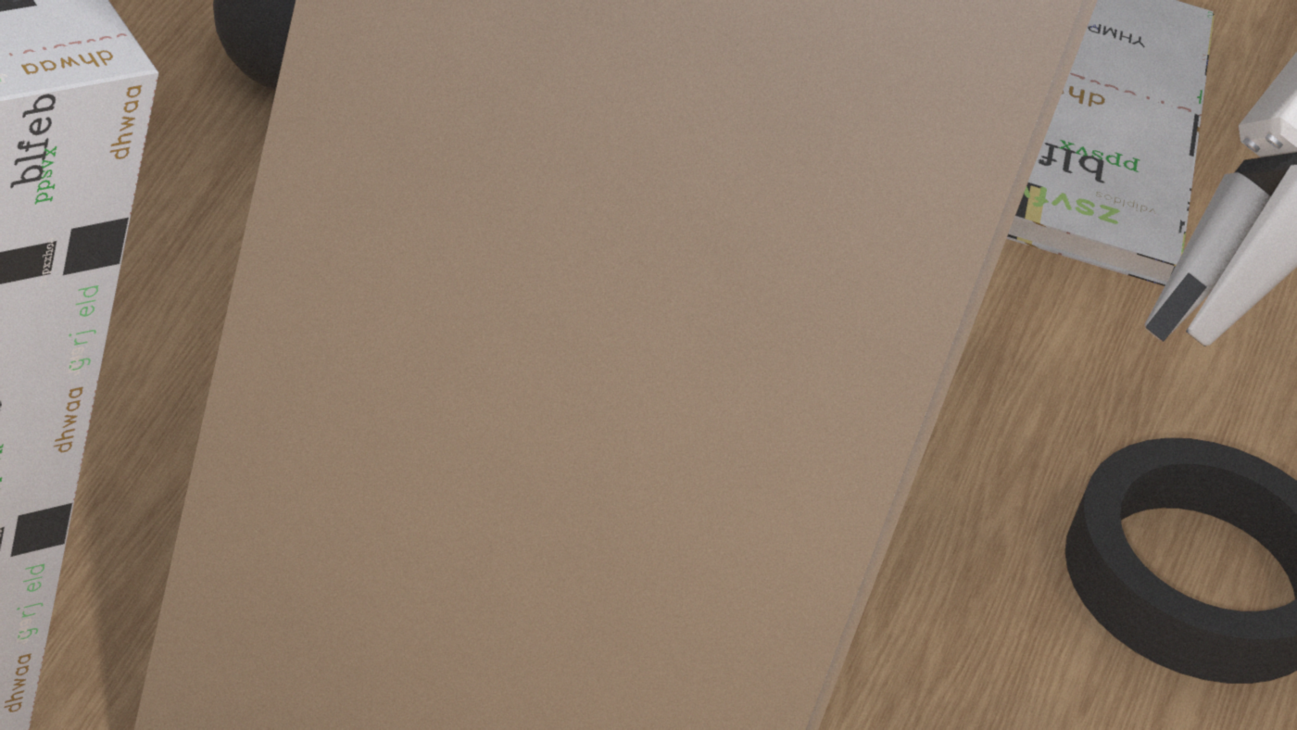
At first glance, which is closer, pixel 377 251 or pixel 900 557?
pixel 377 251

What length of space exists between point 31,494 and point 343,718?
0.392ft

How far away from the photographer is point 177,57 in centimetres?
164.8

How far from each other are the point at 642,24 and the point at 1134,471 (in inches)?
19.90

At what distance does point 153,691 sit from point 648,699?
16.8cm

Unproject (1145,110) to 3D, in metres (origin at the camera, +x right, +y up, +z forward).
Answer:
(0.209, 0.107, 1.751)

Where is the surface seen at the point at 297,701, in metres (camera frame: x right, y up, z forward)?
(-0.109, -0.105, 1.302)

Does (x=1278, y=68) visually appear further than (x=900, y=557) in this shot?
Yes

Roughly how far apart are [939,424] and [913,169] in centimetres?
48.8

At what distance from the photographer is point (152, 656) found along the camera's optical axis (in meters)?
1.309

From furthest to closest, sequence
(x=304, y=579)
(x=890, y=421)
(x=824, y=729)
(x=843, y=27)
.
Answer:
(x=824, y=729) > (x=304, y=579) > (x=890, y=421) > (x=843, y=27)

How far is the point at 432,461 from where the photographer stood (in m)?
1.225

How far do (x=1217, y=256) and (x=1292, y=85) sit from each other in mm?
66

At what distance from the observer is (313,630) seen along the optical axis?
128.1cm

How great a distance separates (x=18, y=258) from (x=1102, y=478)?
1.645ft

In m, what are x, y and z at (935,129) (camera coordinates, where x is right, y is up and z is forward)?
(0.076, 0.062, 1.102)

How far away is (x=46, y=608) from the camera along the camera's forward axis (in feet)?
4.339

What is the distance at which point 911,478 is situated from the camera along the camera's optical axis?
118.0 cm

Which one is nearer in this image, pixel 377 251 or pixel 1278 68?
pixel 377 251

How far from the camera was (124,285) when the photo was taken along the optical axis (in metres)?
1.543

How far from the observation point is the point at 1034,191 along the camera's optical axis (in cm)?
169.2

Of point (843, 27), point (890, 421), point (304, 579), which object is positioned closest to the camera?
point (843, 27)

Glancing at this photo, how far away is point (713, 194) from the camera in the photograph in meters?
1.136
